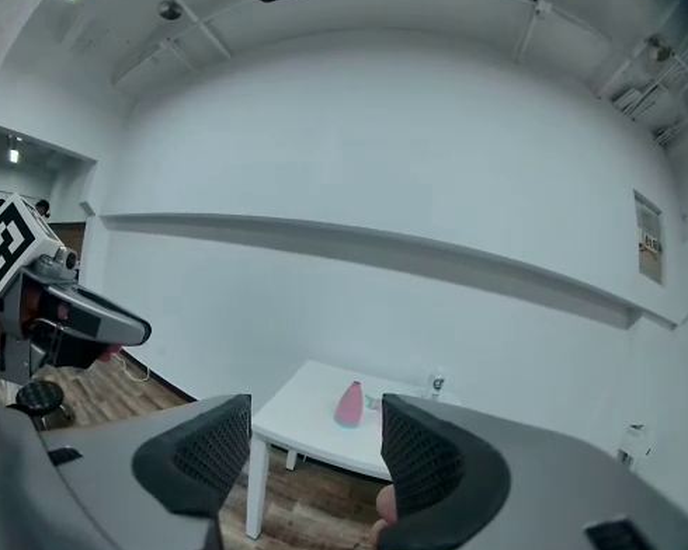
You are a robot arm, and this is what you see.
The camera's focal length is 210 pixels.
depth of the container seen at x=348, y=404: 0.61 metres
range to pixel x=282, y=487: 0.87 metres
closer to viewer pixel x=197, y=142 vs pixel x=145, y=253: pixel x=197, y=142
